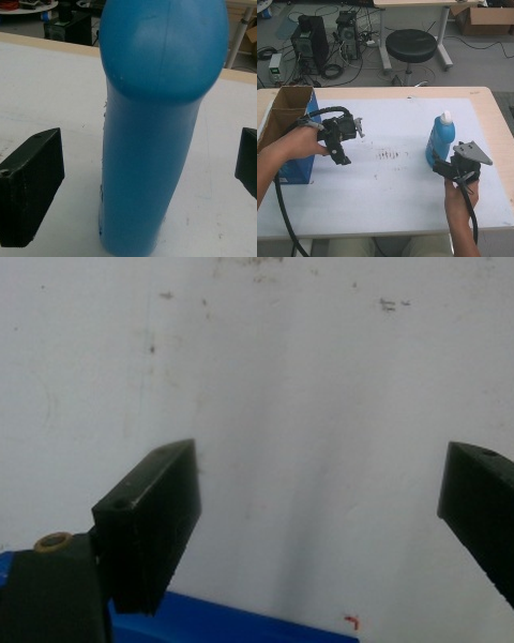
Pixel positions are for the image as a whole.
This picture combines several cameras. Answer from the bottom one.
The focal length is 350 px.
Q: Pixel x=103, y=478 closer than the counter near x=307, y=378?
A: No.
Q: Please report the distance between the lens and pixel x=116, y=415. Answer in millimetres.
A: 221 mm.
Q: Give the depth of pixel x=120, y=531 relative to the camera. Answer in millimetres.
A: 71 mm.
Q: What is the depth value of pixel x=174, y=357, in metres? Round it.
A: 0.21 m.
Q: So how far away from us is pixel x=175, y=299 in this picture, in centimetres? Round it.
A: 20 cm.
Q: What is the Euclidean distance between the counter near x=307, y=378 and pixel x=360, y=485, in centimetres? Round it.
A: 7 cm.
